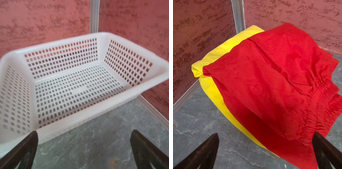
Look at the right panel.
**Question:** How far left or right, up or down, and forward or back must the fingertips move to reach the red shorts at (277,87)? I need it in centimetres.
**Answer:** Right: 2.3cm; up: 0.5cm; forward: 8.9cm

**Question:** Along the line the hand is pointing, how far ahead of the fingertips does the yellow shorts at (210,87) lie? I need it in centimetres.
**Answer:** 12.8cm

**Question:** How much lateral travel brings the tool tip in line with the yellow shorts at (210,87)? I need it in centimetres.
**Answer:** Left: 12.1cm

